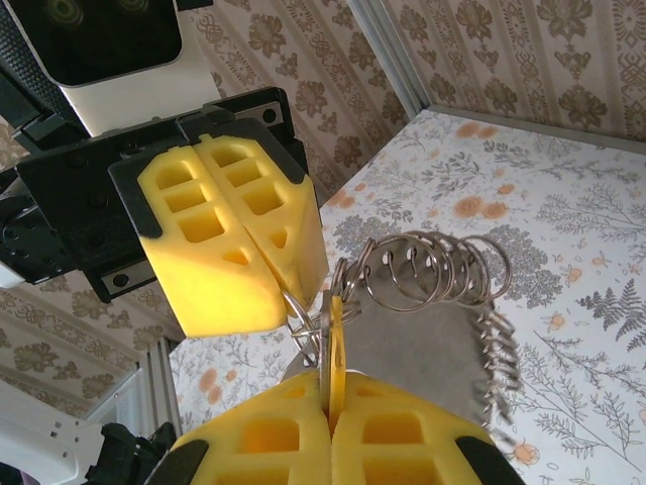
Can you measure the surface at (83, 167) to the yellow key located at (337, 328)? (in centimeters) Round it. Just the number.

11

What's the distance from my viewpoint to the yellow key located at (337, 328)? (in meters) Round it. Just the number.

0.08

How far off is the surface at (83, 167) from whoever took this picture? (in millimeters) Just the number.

131

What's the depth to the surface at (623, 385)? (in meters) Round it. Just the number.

0.34

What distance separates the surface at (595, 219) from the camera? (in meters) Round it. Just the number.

0.45

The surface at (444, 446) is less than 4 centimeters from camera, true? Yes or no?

No

